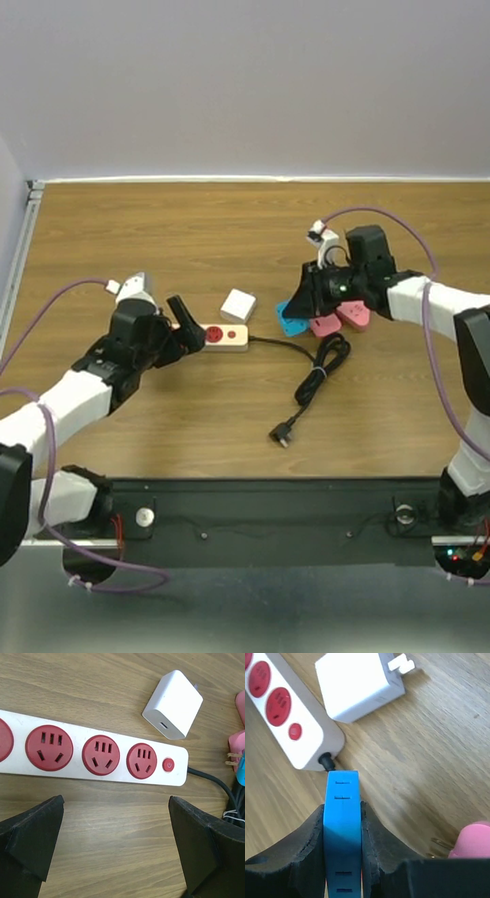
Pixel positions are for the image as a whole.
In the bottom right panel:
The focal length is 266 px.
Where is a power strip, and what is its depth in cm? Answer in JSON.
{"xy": [266, 683], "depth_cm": 25.7}
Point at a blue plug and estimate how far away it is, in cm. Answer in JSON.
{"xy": [342, 803], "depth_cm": 12.2}
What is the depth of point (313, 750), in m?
0.220
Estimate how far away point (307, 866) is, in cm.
7.4
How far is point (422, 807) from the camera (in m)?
0.194
